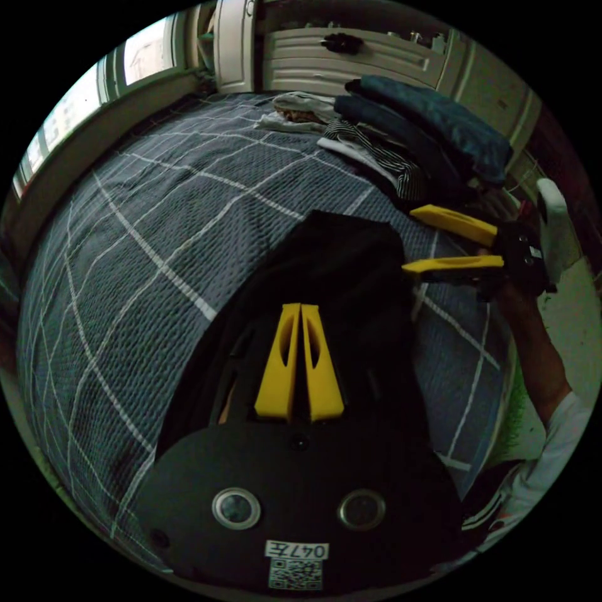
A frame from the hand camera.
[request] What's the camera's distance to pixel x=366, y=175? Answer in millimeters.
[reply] roughly 369mm
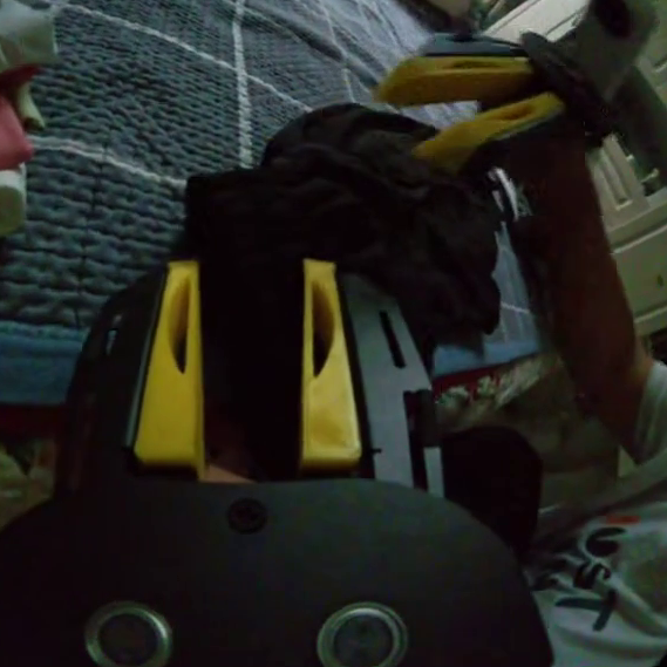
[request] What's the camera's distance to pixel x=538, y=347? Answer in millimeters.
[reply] roughly 1042mm
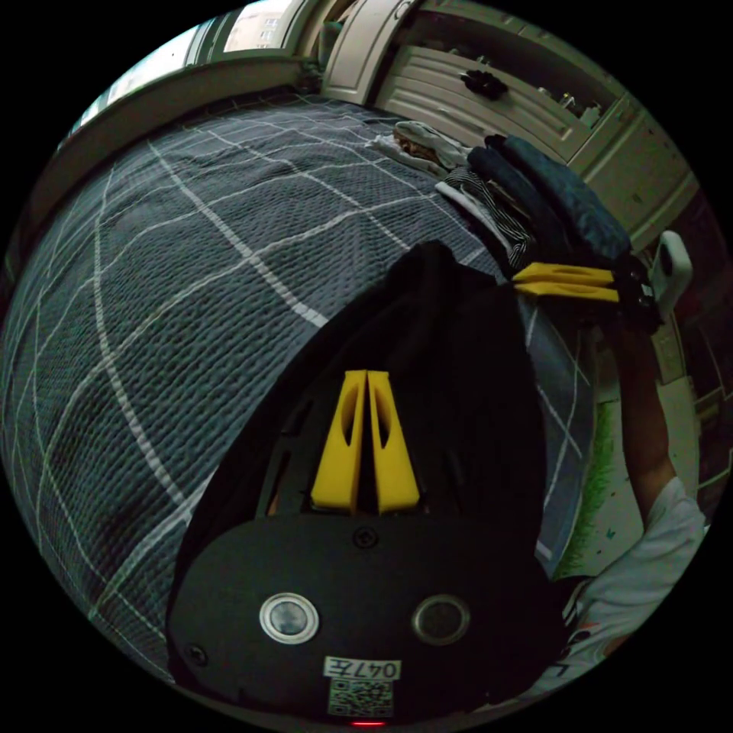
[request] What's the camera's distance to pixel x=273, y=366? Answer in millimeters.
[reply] roughly 201mm
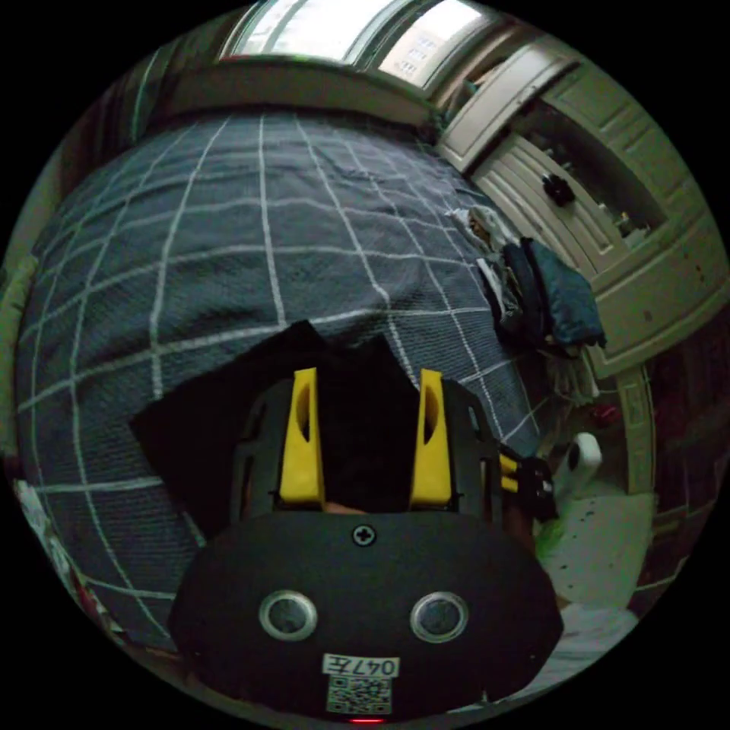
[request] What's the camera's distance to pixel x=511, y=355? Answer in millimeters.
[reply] roughly 631mm
